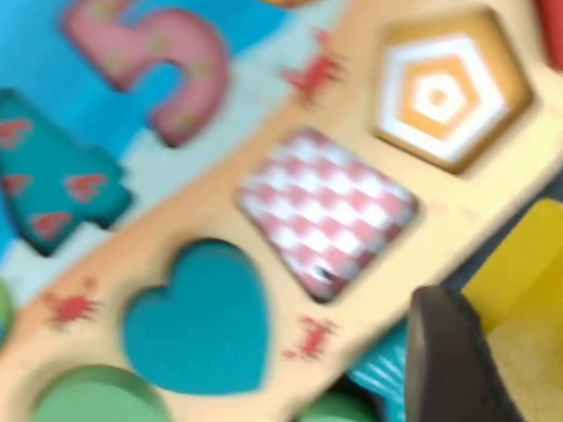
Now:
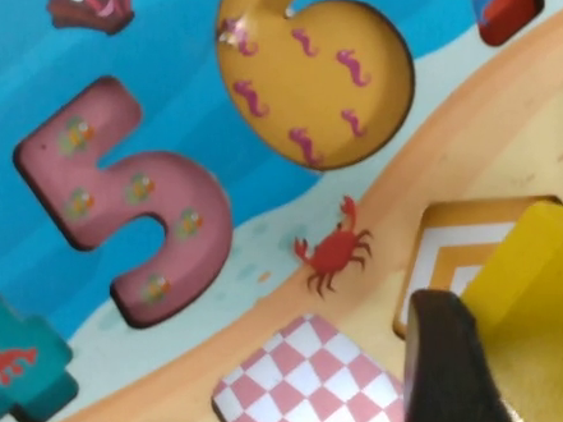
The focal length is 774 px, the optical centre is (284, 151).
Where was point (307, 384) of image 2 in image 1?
[309, 183]
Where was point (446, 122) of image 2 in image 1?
out of view
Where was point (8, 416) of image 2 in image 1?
[87, 223]
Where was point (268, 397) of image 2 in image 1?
[280, 195]
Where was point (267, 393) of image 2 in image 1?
[279, 192]
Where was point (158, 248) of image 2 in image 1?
[178, 86]
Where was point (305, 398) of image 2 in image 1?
[310, 194]
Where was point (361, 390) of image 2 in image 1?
[356, 186]
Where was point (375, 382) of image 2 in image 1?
[363, 175]
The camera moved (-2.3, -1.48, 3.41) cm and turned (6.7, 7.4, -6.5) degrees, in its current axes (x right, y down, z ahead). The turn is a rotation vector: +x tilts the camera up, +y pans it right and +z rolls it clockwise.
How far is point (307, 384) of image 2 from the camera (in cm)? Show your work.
In image 1: (309, 183)
Lens distortion: small
Without the rotation = (309, 183) rotated by (-6.7, -7.4, 6.5) degrees = (200, 272)
Parallax in y = 272 − 384 = -112 px
Pixels from centre = 272 − 151 = 121 px
Depth = (focal length × move down − pixels from centre × move ahead) ÷ parallax = (774 × (-1.48) − 121 × 3.41) ÷ (-112) = (-1145.52 − 412.61) ÷ (-112) = -1558.13 ÷ (-112) = 13.9 cm
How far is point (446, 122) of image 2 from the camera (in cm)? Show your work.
In image 1: out of view, so can't triangulate
Depth by eye ≈ 13.1 cm
